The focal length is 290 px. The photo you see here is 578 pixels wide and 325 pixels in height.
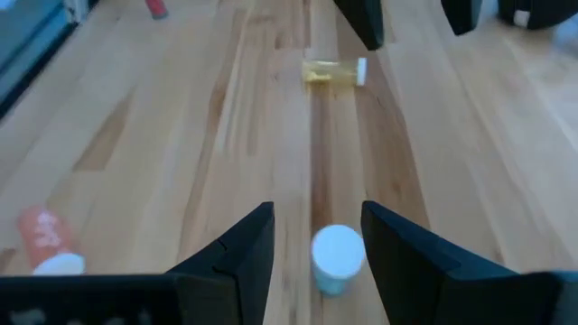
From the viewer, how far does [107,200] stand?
241 millimetres

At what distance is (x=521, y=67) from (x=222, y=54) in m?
0.33

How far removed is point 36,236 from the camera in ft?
0.72

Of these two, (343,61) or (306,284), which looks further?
(343,61)

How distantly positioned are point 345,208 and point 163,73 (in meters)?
0.26

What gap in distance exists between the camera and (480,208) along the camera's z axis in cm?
22.2

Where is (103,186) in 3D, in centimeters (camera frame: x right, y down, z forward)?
(-16.4, 2.0, 24.9)

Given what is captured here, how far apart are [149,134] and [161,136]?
1.2 centimetres

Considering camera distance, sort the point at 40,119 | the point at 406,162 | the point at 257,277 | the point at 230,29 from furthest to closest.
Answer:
the point at 230,29 → the point at 40,119 → the point at 406,162 → the point at 257,277

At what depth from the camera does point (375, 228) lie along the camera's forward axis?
3.59 inches

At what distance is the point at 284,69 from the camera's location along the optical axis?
1.072 ft

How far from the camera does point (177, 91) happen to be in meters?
0.31

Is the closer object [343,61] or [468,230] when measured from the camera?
[468,230]

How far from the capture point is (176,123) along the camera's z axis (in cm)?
28.7

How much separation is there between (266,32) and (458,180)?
281 millimetres

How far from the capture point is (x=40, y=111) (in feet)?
1.00

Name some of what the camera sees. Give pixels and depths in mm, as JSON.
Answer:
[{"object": "upright teal bottle", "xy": [336, 258], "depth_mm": 145}]

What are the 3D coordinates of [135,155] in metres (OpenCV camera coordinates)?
(-0.146, -0.007, 0.266)
